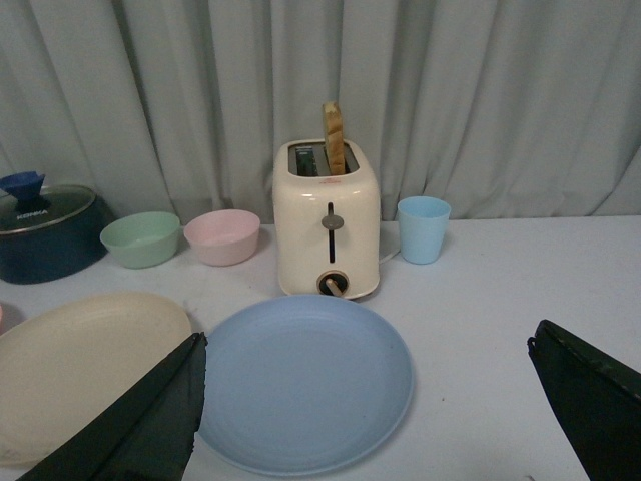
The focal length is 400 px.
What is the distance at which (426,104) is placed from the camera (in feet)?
1.92

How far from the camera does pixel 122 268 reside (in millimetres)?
613

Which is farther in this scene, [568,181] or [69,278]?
[568,181]

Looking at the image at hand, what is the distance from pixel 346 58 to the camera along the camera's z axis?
0.55 meters

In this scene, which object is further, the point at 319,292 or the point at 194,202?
the point at 194,202

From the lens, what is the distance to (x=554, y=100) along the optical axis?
0.59 metres

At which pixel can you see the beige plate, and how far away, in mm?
(80,366), 434 mm

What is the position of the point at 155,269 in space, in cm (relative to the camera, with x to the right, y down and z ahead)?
(-25.2, 3.6, 60.8)

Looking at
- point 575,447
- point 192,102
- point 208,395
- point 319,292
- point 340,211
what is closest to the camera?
point 575,447

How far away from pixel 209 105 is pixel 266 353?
14.86 inches

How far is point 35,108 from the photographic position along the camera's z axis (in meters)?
0.59

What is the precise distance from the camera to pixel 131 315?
19.72 inches

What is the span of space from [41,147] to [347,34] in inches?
19.78

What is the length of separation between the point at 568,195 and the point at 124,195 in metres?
0.76

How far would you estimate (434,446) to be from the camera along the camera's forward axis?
349 mm

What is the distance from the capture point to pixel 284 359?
43.7cm

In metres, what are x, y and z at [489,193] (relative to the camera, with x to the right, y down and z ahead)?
(0.289, -0.088, 0.683)

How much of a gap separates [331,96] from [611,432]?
57.1cm

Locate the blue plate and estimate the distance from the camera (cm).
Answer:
[300,381], 41.0 cm
